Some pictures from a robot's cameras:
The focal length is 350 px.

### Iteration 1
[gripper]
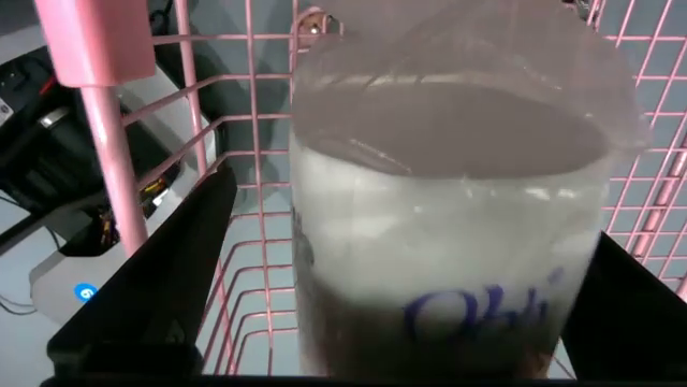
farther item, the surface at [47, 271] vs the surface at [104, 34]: the surface at [47, 271]

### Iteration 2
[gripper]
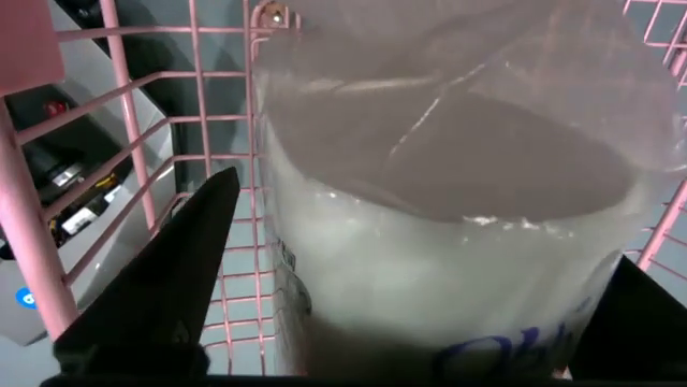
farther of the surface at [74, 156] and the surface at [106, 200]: the surface at [106, 200]
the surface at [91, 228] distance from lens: 26.1 inches
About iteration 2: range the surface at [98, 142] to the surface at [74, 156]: 2.5 inches
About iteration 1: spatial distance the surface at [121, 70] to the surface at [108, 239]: 30.6 inches
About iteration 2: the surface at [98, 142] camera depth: 22.0 inches
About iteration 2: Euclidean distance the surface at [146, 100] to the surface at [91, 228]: 11.7 inches
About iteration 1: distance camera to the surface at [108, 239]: 28.9 inches
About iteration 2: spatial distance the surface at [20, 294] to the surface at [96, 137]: 14.4 inches
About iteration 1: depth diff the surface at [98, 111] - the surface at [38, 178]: -19.2 inches
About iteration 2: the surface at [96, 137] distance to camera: 21.8 inches
